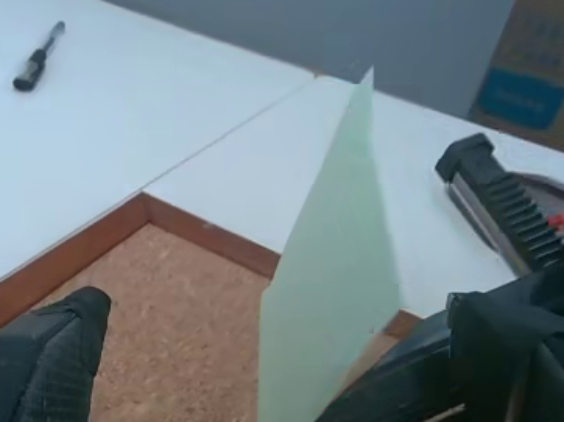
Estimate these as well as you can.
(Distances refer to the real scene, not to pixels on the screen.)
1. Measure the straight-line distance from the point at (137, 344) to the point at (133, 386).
I get 2.1 cm.
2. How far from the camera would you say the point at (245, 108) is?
Depth: 46.5 cm.
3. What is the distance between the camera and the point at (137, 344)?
The depth is 22.0 cm.
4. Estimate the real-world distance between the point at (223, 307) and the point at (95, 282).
About 5.3 cm, straight-line.
